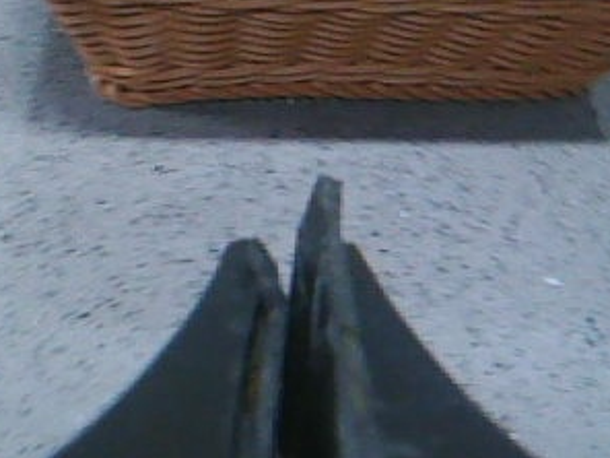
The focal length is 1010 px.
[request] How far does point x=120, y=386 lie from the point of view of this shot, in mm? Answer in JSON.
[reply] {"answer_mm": 238}
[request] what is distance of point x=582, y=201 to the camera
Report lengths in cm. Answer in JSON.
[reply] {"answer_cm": 30.9}
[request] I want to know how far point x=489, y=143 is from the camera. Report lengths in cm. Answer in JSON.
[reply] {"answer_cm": 32.8}
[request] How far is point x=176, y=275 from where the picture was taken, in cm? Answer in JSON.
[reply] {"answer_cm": 26.8}
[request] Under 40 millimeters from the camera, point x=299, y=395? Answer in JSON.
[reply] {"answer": false}
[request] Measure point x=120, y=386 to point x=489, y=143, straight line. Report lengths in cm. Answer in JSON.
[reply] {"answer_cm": 15.0}
